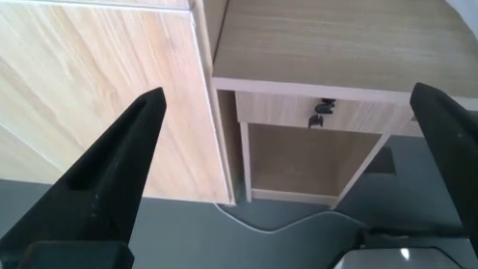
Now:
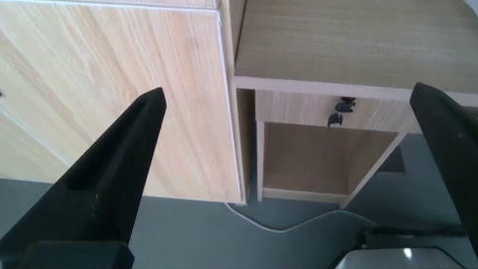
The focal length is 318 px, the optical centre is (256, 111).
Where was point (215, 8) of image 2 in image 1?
[188, 8]
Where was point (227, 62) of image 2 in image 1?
[205, 63]
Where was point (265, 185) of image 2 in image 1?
[253, 186]
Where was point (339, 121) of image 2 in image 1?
[320, 123]
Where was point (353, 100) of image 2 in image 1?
[332, 102]
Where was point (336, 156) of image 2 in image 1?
[326, 157]
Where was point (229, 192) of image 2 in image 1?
[217, 192]
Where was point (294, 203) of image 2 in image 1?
[284, 204]
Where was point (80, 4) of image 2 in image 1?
[53, 3]
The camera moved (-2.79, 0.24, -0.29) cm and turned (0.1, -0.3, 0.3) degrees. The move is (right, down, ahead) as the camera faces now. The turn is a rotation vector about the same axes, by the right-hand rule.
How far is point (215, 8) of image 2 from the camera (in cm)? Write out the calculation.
Same point in image 1: (188, 8)
Lens distortion: small
With the camera's turn undone = (188, 8) rotated by (-0.1, 0.3, -0.3) degrees = (189, 9)
Parallax in x = 189 − 215 = -26 px
Pixels from centre = 189 − 256 = -67 px
Depth = (focal length × move right − pixels from centre × move ahead) / parallax = (318 × (-2.79) − (-67) × (-0.29)) / (-26) = (-887.22 − 19.43) / (-26) = -906.65 / (-26) = 34.9 cm
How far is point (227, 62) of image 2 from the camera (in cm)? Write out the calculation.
Same point in image 1: (205, 63)
Lens distortion: small
With the camera's turn undone = (205, 63) rotated by (-0.1, 0.3, -0.3) degrees = (206, 64)
Parallax in x = 206 − 227 = -21 px
Pixels from centre = 206 − 256 = -50 px
Depth = (focal length × move right − pixels from centre × move ahead) / parallax = (318 × (-2.79) − (-50) × (-0.29)) / (-21) = (-887.22 − 14.5) / (-21) = -901.72 / (-21) = 42.9 cm
